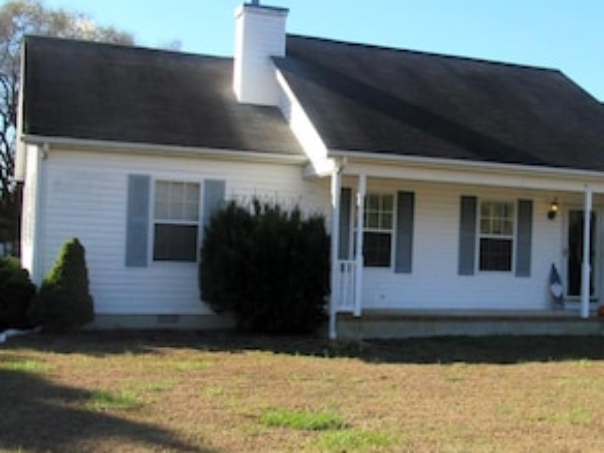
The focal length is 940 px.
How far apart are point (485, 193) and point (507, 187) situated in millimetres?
1064

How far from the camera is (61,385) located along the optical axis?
943cm

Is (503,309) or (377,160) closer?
(377,160)

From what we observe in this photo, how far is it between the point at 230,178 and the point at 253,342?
10.4ft

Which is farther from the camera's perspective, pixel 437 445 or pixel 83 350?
pixel 83 350

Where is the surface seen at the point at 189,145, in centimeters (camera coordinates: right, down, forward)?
(-174, -127, 1524)

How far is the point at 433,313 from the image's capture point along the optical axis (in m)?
15.5

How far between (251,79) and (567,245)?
22.1 ft

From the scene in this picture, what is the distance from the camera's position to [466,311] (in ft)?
53.2

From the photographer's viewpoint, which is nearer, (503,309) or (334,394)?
(334,394)

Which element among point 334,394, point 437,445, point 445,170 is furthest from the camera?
point 445,170

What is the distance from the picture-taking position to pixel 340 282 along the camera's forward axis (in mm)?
15232

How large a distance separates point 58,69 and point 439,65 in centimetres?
749

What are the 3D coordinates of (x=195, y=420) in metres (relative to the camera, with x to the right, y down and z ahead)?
(-0.85, 1.58, 7.80)

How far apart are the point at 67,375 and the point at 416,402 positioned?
3.70 meters

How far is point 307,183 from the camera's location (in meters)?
16.1

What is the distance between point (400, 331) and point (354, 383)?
4558 millimetres

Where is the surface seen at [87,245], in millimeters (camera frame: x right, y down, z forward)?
(-3266, 293, 15173)

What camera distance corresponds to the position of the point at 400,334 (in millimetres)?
14514

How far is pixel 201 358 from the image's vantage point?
11.9 metres

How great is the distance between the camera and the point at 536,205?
1701cm

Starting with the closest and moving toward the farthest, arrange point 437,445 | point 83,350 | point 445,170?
1. point 437,445
2. point 83,350
3. point 445,170

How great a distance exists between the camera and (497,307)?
16.8m
